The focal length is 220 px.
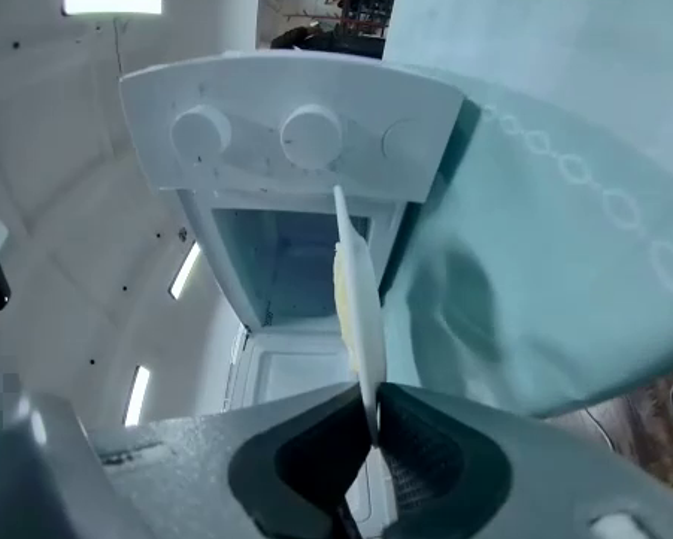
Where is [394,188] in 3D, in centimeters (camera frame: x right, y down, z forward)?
(4.4, -6.4, 16.6)

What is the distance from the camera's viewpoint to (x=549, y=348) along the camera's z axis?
0.070 meters

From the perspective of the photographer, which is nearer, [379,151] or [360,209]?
[379,151]

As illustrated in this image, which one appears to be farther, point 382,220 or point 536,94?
point 382,220

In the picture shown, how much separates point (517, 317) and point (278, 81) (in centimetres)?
18.6

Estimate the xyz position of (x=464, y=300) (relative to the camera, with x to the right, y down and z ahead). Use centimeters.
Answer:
(8.8, 2.2, 13.8)

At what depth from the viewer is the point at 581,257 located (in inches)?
2.25

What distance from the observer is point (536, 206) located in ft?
0.264

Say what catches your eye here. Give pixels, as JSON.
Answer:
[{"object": "plate", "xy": [357, 305]}]

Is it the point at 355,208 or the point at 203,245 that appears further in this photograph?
the point at 203,245

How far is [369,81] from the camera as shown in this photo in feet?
0.351

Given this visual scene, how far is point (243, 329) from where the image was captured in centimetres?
42.5

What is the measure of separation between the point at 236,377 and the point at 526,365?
0.417 meters

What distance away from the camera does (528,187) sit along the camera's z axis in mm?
85

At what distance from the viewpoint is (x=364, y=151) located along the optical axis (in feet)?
0.465

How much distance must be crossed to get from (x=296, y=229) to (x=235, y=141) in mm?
431

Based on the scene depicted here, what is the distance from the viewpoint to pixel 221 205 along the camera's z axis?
0.219 m

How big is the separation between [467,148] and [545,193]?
8.2 cm
